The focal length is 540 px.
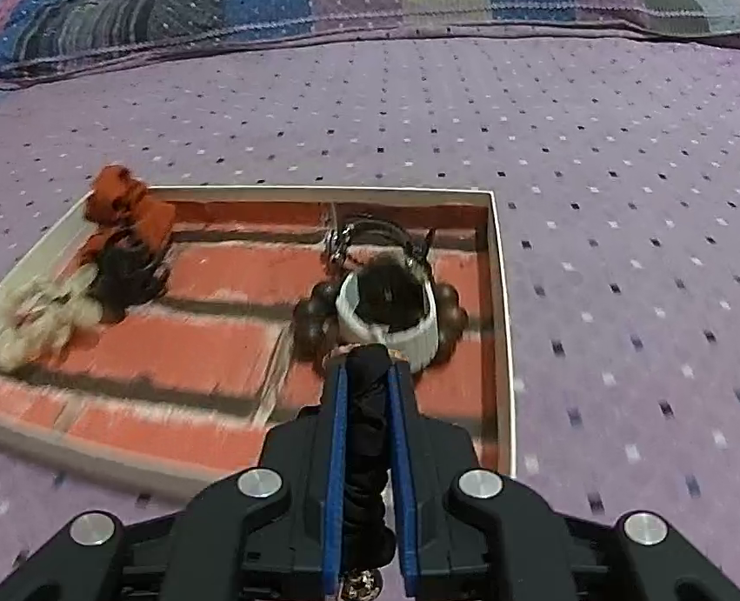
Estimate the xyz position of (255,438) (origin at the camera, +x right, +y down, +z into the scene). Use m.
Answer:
(-0.056, 0.069, 0.257)

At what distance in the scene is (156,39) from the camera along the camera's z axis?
2.842 feet

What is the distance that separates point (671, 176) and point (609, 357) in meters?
0.253

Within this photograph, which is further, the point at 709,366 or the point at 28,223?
the point at 28,223

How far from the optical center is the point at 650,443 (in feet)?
0.775

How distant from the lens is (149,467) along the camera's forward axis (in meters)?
0.210

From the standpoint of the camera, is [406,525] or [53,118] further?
[53,118]

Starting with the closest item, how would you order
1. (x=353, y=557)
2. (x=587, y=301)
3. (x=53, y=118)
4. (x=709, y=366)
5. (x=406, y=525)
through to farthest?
(x=406, y=525)
(x=353, y=557)
(x=709, y=366)
(x=587, y=301)
(x=53, y=118)

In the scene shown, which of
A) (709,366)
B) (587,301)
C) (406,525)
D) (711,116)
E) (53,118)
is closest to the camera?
(406,525)

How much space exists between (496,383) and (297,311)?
117 millimetres

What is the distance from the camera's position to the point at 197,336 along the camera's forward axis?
0.315 meters

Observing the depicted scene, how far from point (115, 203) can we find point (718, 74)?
0.884m

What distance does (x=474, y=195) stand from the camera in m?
0.367

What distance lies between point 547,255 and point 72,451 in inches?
12.36

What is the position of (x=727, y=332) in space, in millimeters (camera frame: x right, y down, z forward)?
(225, 26, 285)

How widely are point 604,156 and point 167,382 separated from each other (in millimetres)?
424

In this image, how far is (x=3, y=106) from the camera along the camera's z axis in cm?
77.9

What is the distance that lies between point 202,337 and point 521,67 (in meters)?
0.629

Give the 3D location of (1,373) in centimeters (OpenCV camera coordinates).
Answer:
(-23.9, 5.4, 28.9)

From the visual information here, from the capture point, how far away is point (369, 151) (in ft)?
1.609

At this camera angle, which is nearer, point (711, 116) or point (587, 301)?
point (587, 301)

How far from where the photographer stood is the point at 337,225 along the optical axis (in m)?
0.395

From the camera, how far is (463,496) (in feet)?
0.234
